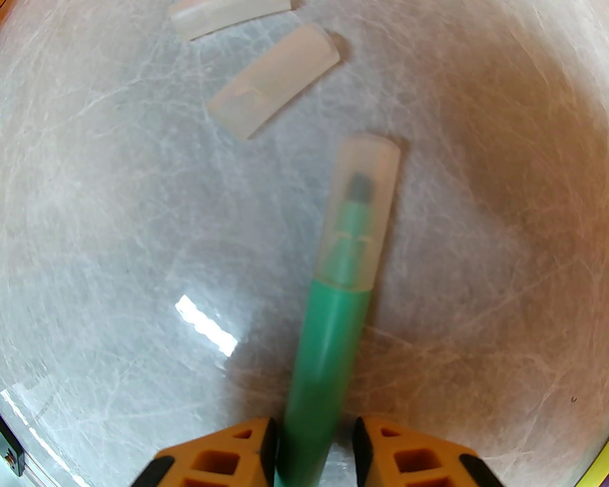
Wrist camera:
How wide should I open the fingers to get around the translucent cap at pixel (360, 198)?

about 1.6 centimetres

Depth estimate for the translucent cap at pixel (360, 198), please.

about 8.2 centimetres

